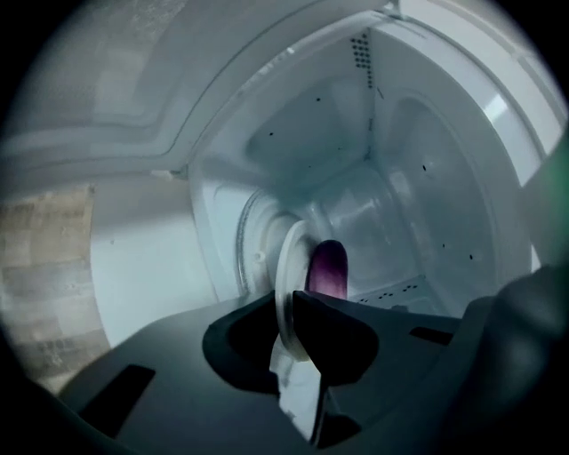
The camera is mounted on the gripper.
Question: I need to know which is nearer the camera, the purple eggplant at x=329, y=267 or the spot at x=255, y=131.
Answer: spot at x=255, y=131

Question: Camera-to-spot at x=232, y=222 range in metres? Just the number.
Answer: 0.12

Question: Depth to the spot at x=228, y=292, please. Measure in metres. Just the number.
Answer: 0.11

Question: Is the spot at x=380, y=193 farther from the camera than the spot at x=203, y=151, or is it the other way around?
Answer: spot at x=380, y=193

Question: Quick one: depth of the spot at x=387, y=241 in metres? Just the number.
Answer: 0.22

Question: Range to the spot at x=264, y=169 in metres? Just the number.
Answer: 0.16

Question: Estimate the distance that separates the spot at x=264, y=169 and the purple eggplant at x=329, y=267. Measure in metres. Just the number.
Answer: 0.14

